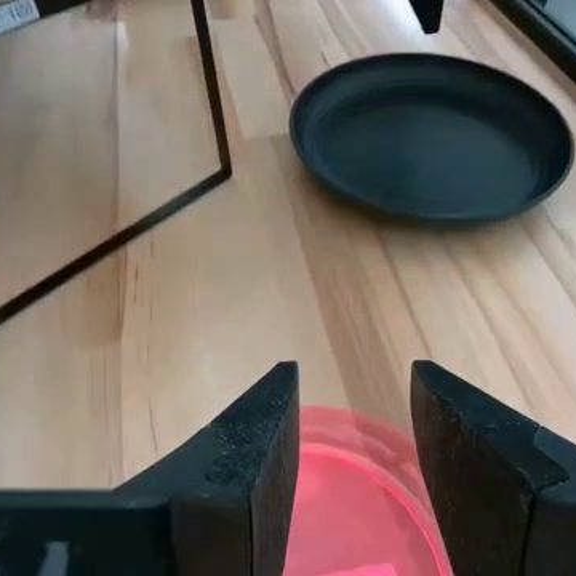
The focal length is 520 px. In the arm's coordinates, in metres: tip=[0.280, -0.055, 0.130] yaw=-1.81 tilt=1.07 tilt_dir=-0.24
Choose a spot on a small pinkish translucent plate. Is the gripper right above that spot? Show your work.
Small pinkish translucent plate: at (364, 525)
Where the gripper would land: (335, 557)
Offset right in the picture ≈ 0.012 m
Offset up in the picture ≈ 0.013 m
Picture right, in the arm's axes = (cos(yaw), sin(yaw)) = (cos(-1.81), sin(-1.81)) = (-0.237, -0.972)
Picture up, in the arm's axes = (-sin(yaw), cos(yaw)) = (0.972, -0.237)
Move = offset right · picture right + offset up · picture up = 0.012 · (-0.237, -0.972) + 0.013 · (0.972, -0.237) = (0.010, -0.015) m
New position = tip + move = (0.280, -0.055) + (0.010, -0.015) = (0.290, -0.070) m
Distance to move = √(0.010² + (-0.015)²) = 0.018 m
Lined up (within 0.02 m)? 0.018 < 0.02, so yes
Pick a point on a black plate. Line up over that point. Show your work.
Black plate: at (431, 138)
Where the gripper would land: (335, 557)
Offset right in the picture ≈ 0.076 m
Offset up in the picture ≈ 0.279 m
Picture right, in the arm's axes = (cos(yaw), sin(yaw)) = (cos(-1.81), sin(-1.81)) = (-0.237, -0.972)
Picture up, in the arm's axes = (-sin(yaw), cos(yaw)) = (0.972, -0.237)
Move = offset right · picture right + offset up · picture up = 0.076 · (-0.237, -0.972) + 0.279 · (0.972, -0.237) = (0.253, -0.140) m
New position = tip + move = (0.280, -0.055) + (0.253, -0.140) = (0.533, -0.195) m
Distance to move = √(0.253² + (-0.140)²) = 0.289 m
Already lined up (within 0.02 m)? 0.289 ≥ 0.02, so no
